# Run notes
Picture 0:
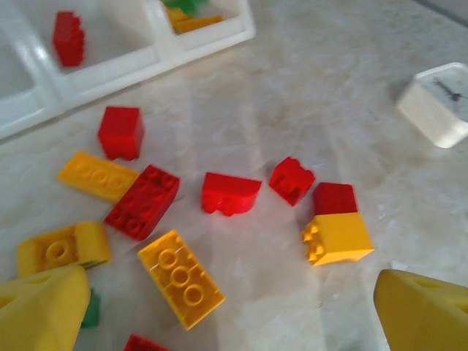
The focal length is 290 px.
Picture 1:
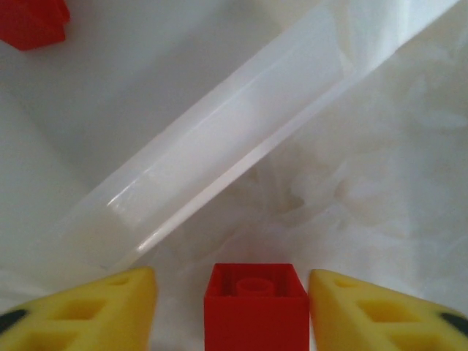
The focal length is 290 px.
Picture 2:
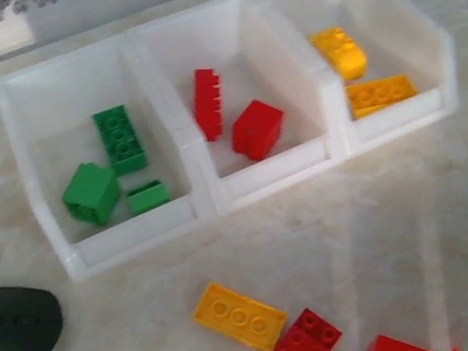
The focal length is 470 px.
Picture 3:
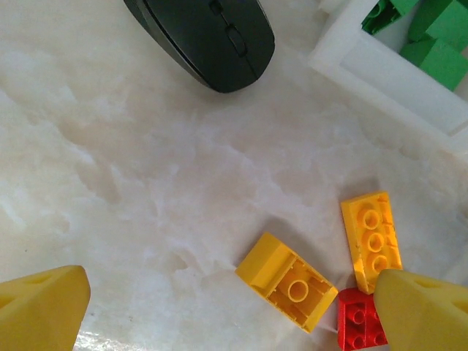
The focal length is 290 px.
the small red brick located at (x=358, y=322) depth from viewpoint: 17.8 centimeters.
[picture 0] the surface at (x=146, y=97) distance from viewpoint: 32.4 centimeters.
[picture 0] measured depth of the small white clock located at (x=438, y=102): 30.4 centimeters.
